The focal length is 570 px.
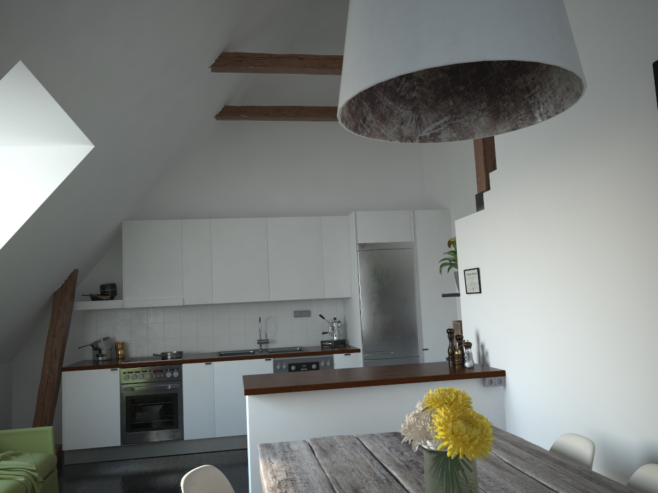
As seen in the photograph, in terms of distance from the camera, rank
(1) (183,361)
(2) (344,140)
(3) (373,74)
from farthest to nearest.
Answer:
(2) (344,140)
(1) (183,361)
(3) (373,74)

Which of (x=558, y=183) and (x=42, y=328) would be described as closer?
(x=558, y=183)

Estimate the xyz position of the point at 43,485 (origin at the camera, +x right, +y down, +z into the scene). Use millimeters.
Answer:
(-1929, 1616, 3848)

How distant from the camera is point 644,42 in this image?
2384 millimetres

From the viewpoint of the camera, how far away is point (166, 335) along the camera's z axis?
20.8ft

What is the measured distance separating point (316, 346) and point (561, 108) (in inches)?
199

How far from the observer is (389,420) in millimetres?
3594

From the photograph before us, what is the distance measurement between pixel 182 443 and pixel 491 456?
4096 millimetres

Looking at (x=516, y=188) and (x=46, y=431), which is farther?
(x=46, y=431)

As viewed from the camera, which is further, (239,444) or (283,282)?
(283,282)

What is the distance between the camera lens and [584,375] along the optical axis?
9.40 feet

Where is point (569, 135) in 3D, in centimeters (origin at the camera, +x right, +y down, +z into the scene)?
(123, -57, 292)

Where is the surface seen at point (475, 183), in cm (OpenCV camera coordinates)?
(143, -62, 556)

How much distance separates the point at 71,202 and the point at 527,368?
3471 mm

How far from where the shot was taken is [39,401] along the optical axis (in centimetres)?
548

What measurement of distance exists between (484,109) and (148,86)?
290 cm

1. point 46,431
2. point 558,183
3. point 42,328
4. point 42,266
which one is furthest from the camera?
point 42,328

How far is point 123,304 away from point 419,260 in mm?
3120

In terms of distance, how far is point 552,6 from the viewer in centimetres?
143

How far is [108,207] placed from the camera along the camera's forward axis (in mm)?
5223

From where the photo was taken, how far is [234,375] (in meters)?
5.68

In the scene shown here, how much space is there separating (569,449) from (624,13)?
1.91 metres

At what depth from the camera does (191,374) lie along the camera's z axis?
561 cm
